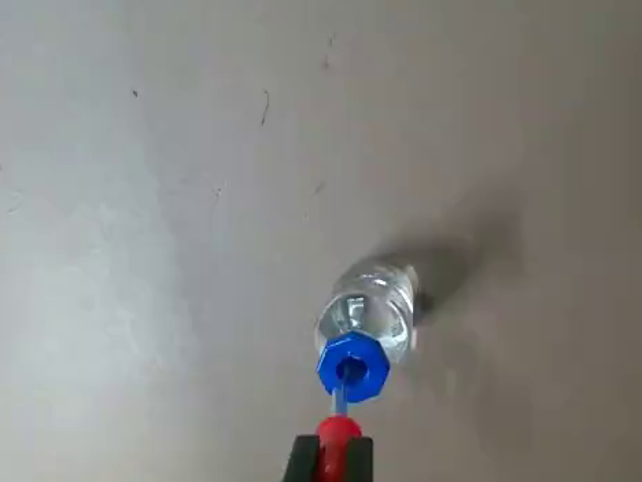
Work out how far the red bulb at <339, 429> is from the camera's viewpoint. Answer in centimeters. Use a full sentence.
Measured from the camera, the red bulb at <339, 429> is 16.0 centimeters away.
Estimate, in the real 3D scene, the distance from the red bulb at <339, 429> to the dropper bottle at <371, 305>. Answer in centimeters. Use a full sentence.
The estimated distance from the dropper bottle at <371, 305> to the red bulb at <339, 429> is 14.1 centimeters.
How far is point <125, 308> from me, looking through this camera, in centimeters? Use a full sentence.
Measured from the camera, point <125, 308> is 39.4 centimeters away.
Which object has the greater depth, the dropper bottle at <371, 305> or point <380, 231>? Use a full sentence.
Depth comparison of the dropper bottle at <371, 305> and point <380, 231>: the farther is point <380, 231>.
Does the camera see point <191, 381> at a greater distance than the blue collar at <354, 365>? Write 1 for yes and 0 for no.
1
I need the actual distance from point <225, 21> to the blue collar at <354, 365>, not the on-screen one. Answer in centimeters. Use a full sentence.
The blue collar at <354, 365> lies at a distance from point <225, 21> of about 21.8 centimeters.
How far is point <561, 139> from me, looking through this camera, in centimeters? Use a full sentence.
The camera's distance to point <561, 139> comes out to 31.1 centimeters.
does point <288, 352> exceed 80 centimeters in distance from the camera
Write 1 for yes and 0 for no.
0
